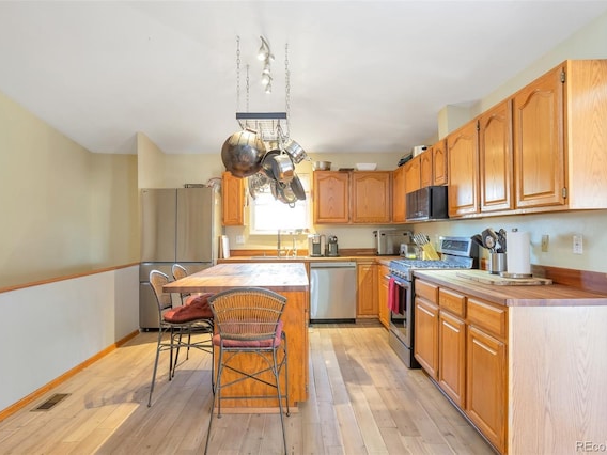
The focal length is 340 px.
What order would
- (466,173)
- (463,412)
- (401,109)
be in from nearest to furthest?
1. (463,412)
2. (466,173)
3. (401,109)

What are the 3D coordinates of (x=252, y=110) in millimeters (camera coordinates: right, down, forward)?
(-579, -1334, 3844)

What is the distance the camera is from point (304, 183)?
532 centimetres

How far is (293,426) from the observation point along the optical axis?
87.3 inches

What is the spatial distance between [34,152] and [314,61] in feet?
11.0

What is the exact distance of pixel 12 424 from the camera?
227 cm

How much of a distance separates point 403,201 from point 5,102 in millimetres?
4613

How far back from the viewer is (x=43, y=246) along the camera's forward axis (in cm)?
402

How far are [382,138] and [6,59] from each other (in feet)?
13.5

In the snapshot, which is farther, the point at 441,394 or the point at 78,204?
the point at 78,204

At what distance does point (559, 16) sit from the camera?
214 cm

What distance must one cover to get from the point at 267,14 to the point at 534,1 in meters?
1.72

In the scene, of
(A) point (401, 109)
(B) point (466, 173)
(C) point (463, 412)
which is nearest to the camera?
(C) point (463, 412)

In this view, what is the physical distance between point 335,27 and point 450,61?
1.06 metres

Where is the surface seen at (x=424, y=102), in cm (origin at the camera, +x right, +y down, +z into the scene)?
(130, -135, 362)

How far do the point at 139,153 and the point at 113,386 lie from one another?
2.87 meters

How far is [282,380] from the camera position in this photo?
244 centimetres

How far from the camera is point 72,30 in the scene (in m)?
2.66

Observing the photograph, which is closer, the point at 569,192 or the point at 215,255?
the point at 569,192

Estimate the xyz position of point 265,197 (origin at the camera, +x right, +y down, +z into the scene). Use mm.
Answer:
(-589, -473, 5232)

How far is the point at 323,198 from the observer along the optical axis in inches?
195

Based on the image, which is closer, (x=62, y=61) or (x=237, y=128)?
(x=62, y=61)

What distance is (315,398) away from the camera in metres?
2.59
